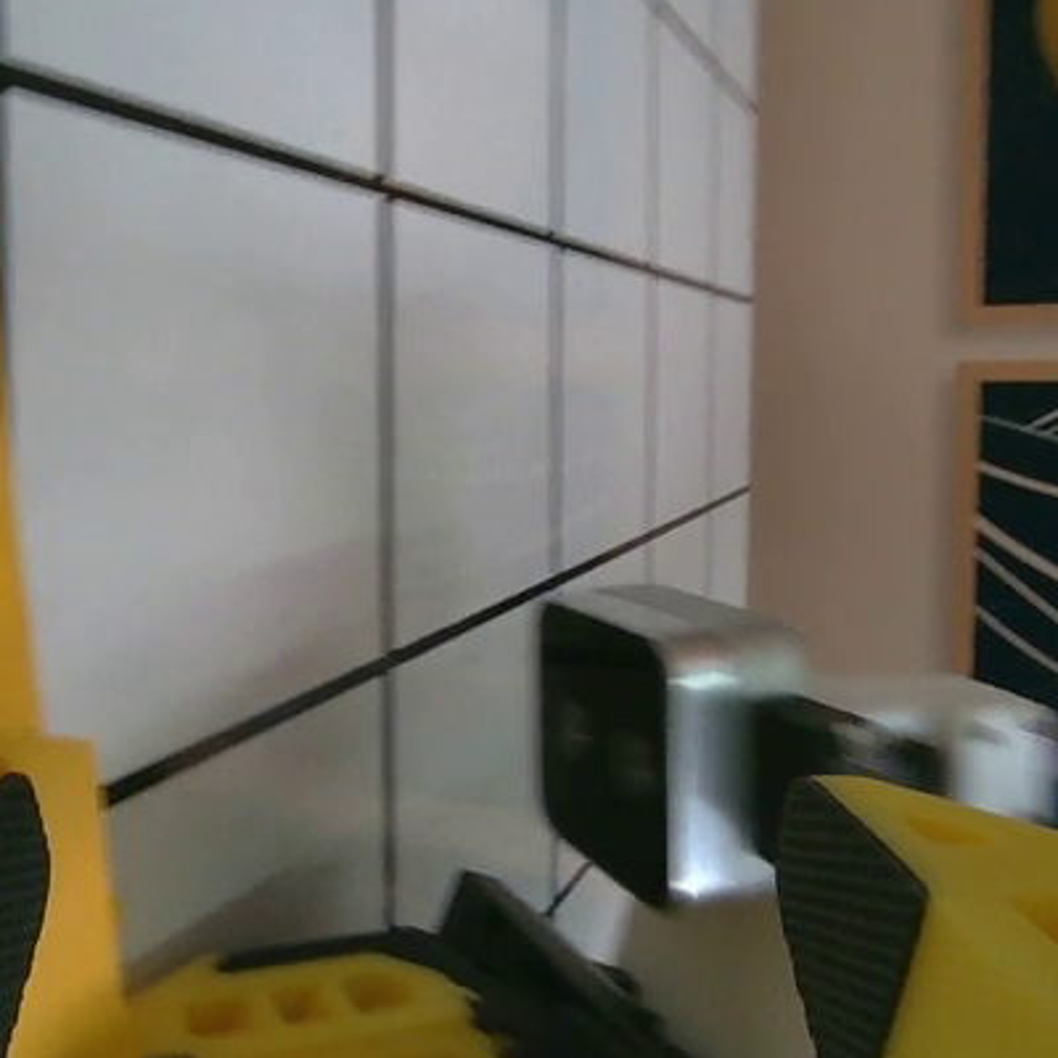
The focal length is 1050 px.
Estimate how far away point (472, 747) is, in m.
0.26
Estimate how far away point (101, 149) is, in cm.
14.8
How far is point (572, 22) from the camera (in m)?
0.31
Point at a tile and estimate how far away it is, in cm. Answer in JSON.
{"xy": [194, 329], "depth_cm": 16.6}
